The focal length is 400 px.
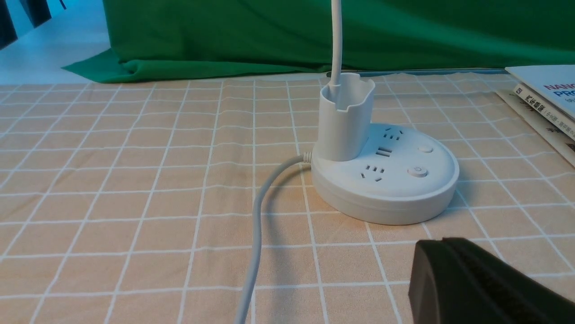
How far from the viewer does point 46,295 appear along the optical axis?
0.937 ft

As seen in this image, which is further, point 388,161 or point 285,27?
point 285,27

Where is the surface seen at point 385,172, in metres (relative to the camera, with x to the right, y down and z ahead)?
(0.083, 0.004, 0.353)

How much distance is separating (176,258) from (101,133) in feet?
0.747

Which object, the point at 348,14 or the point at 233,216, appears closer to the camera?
the point at 233,216

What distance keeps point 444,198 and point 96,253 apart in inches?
11.30

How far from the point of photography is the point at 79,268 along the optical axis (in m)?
0.306

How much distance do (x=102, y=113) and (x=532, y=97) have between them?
52.9 cm

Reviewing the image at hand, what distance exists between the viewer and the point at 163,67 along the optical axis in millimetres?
591

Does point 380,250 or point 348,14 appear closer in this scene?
point 380,250

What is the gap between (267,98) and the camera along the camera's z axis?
55.3 cm

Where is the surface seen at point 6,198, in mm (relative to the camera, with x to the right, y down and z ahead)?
(-258, 29, 370)

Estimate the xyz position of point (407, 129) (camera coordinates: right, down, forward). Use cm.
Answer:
(12.1, -3.9, 41.8)

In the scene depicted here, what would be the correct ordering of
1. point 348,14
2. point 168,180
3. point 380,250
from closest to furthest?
point 380,250 < point 168,180 < point 348,14

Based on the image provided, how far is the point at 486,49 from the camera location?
621mm

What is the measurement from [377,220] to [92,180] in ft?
0.890

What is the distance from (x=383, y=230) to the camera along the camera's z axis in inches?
13.42

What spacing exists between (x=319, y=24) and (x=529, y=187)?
1.188 ft

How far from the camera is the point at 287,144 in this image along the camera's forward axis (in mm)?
456

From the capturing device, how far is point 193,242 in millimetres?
329

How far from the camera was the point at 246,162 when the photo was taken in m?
0.425

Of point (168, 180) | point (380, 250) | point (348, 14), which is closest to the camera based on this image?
point (380, 250)

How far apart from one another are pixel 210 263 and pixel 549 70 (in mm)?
488
